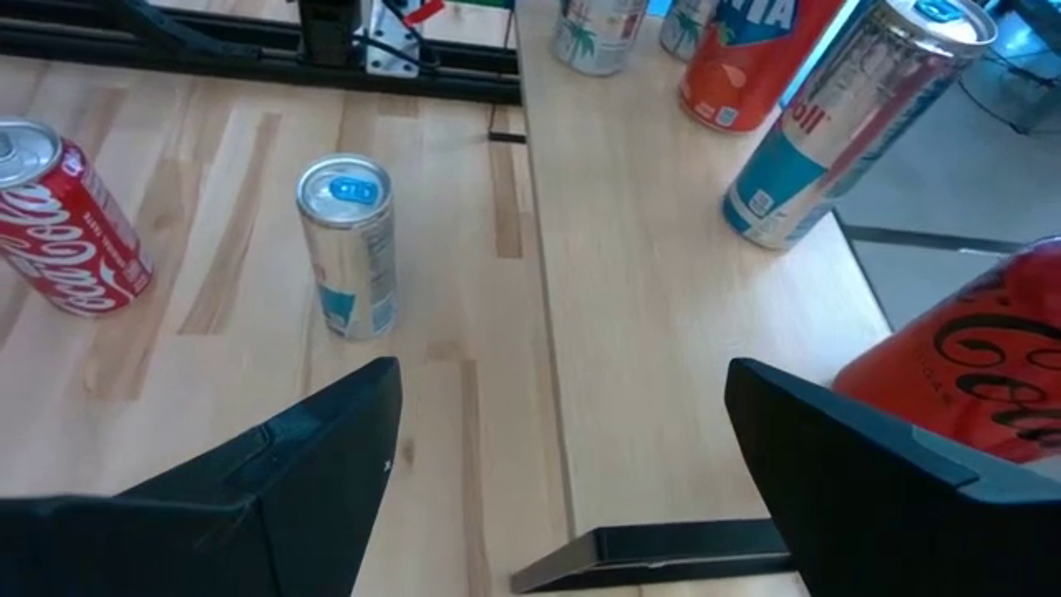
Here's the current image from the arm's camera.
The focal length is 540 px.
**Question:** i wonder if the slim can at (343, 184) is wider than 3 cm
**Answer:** yes

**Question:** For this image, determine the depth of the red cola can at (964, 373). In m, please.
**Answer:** It's about 0.194 m away.

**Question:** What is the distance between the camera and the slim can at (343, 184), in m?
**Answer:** Roughly 0.300 m from the viewpoint.

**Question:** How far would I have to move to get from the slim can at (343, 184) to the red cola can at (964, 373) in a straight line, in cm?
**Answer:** approx 29.6 cm

